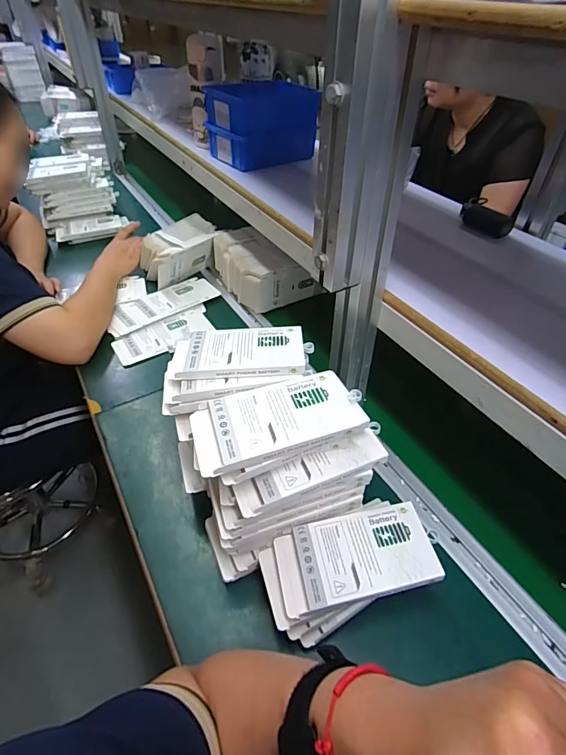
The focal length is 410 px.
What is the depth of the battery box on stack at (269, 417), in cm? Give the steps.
Endpoints: (194, 446), (355, 397)
Actual size ≈ 16.6 cm
Size in pixels = √((355 - 194)² + (446 - 397)²) = 168 px
Depth = focal length · actual size / size in pixels = 410 · 16.6 / 168 = 40.5 cm
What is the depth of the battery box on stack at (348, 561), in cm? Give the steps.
Endpoints: (278, 578), (428, 537)
Actual size ≈ 15.6 cm
Size in pixels = √((428 - 278)² + (578 - 537)²) = 156 px
Depth = focal length · actual size / size in pixels = 410 · 15.6 / 156 = 41.0 cm
